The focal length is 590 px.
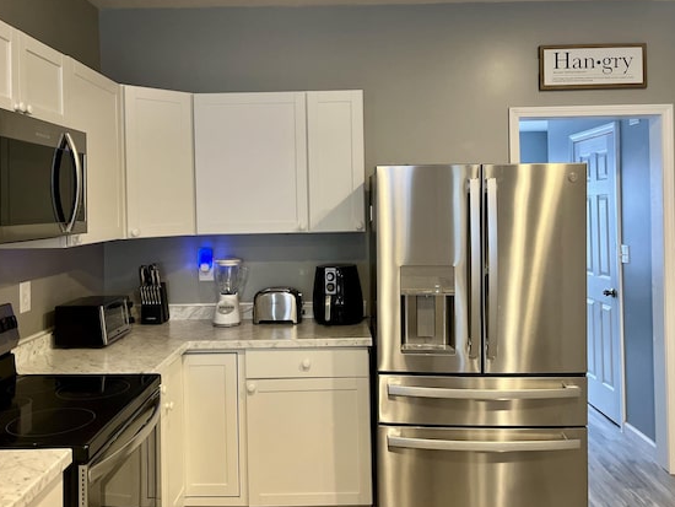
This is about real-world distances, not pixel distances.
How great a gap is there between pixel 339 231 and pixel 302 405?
0.88 metres

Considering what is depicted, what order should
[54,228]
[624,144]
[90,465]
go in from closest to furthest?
1. [90,465]
2. [54,228]
3. [624,144]

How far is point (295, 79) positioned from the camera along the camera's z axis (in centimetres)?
323

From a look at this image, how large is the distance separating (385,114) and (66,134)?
5.77 feet

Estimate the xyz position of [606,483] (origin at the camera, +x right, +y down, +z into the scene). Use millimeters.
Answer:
(1434, 1223, 3197)

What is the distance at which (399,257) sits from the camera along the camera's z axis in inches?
98.1

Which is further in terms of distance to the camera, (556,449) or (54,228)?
(556,449)

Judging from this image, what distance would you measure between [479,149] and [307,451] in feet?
6.01

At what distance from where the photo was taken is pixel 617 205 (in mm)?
3873

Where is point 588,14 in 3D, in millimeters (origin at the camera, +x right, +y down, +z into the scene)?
(1369, -1308, 3242)

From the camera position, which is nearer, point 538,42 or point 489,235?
point 489,235

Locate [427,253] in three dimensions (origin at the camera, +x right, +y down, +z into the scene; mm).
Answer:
(376, 0, 2473)

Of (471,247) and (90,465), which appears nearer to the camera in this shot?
(90,465)

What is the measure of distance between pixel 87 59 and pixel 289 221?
4.56ft

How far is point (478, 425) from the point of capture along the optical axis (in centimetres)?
249

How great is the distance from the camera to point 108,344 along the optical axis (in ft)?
8.60

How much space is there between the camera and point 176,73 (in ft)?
10.6

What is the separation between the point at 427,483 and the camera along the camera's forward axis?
2.49 m

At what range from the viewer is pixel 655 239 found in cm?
333

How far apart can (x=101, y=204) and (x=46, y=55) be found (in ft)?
2.21

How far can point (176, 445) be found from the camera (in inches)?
100

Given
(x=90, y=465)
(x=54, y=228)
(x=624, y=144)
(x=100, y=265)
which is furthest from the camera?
(x=624, y=144)

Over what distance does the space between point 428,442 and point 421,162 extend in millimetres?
1518
